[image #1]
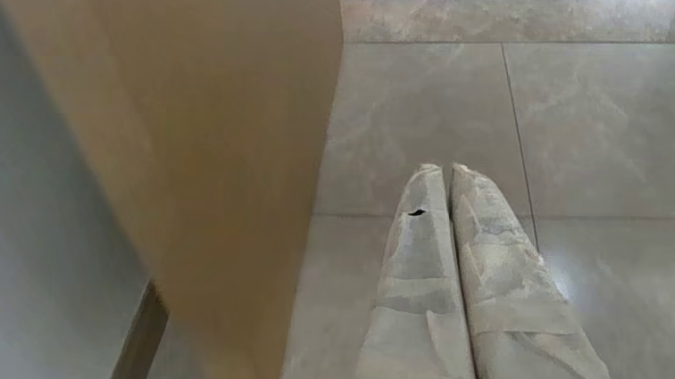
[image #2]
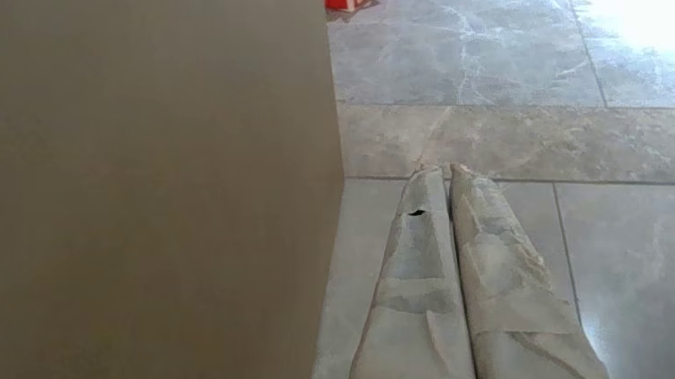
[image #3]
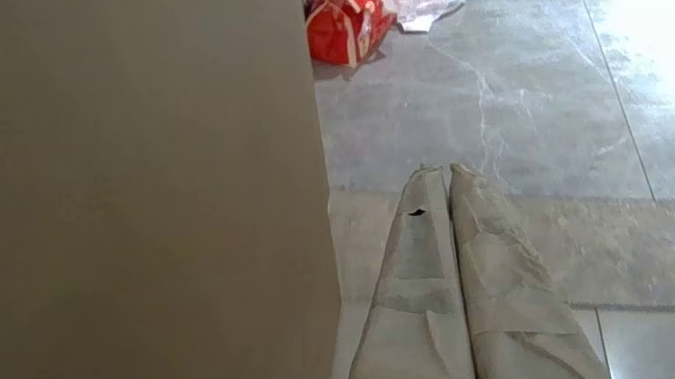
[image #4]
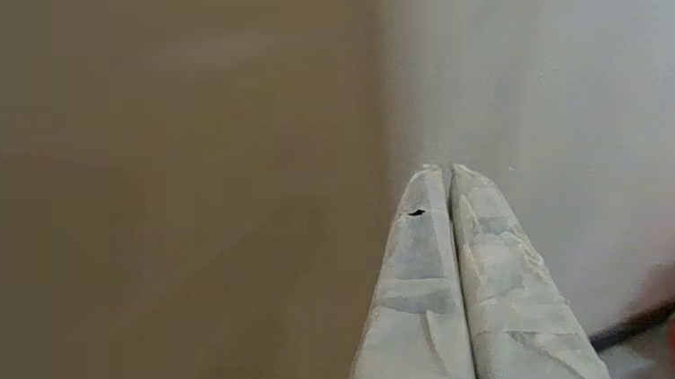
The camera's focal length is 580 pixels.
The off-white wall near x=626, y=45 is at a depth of 45.4 cm.
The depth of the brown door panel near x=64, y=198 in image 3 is 24.9 cm.
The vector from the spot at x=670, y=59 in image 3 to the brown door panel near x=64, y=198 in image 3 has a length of 148.5 cm.
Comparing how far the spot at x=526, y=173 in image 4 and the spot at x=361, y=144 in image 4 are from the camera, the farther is the spot at x=526, y=173 in image 4.
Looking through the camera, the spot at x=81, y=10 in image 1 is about 38.2 cm away.
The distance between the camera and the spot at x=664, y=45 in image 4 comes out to 46.9 cm.
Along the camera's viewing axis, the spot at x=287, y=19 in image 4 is 35.1 cm out.
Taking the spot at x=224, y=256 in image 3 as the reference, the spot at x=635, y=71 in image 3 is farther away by 91.0 cm.
